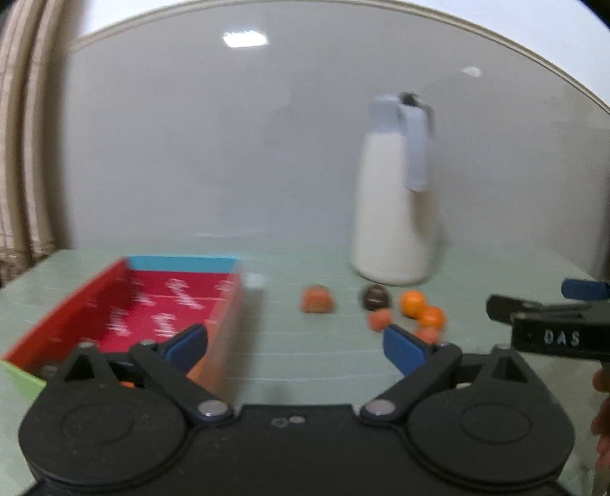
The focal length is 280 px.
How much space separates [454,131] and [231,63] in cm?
47.7

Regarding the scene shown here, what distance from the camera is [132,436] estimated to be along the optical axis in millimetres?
43

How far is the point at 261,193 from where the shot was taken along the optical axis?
53.6 cm

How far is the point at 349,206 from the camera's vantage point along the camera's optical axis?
0.55m

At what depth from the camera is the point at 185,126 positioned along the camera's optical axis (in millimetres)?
488

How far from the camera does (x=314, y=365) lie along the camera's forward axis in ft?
0.78

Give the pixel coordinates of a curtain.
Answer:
[23,153]

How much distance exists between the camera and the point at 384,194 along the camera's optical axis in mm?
347

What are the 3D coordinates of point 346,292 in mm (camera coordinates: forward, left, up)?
(369, -64, -45)

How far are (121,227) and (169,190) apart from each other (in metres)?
0.16

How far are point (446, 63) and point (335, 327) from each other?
0.58 metres

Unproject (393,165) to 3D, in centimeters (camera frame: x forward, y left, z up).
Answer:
(32.9, -12.0, 11.7)

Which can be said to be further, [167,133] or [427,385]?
[167,133]

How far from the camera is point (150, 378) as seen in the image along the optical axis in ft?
0.23

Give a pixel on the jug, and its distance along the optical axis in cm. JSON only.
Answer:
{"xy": [396, 198], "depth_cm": 34.0}

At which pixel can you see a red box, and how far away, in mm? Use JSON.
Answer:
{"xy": [126, 317], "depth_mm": 291}

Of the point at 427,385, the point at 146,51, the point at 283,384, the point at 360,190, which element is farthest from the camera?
the point at 146,51

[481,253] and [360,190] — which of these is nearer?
[360,190]

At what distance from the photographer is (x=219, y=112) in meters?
0.48

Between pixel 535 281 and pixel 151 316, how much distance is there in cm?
60.3
